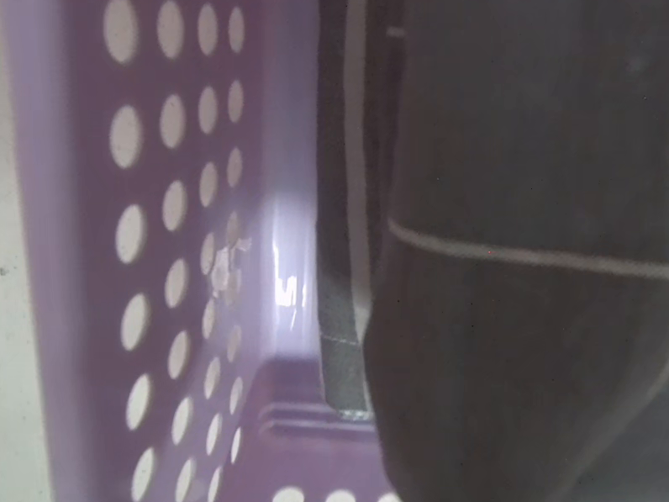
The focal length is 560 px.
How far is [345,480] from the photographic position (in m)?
0.172

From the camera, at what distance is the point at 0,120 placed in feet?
0.558

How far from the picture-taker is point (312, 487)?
17.1 cm

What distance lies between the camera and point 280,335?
0.177 m

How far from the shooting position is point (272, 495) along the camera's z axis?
17.0 centimetres

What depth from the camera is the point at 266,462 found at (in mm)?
178

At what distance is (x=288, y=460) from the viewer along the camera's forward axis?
0.587 feet
